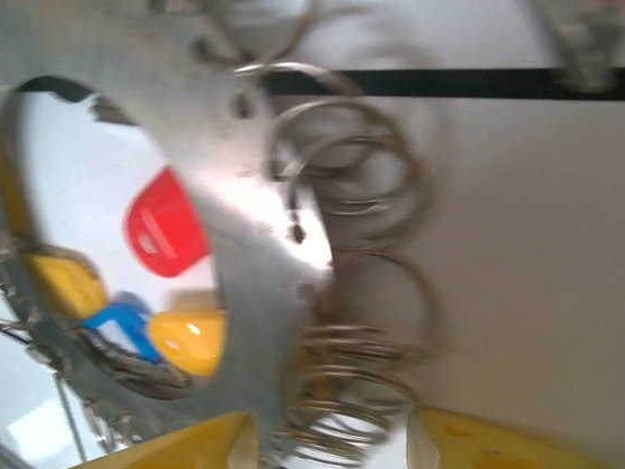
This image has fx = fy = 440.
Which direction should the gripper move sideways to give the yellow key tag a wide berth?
right

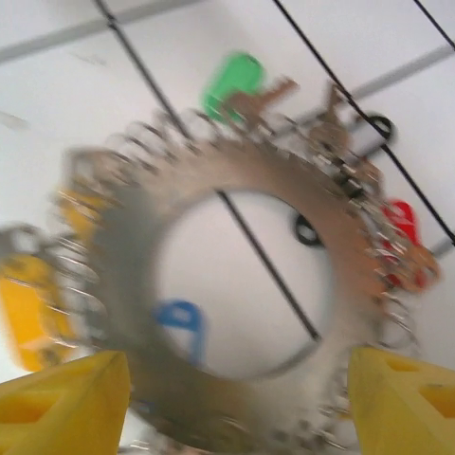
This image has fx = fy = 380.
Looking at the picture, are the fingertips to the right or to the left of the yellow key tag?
right

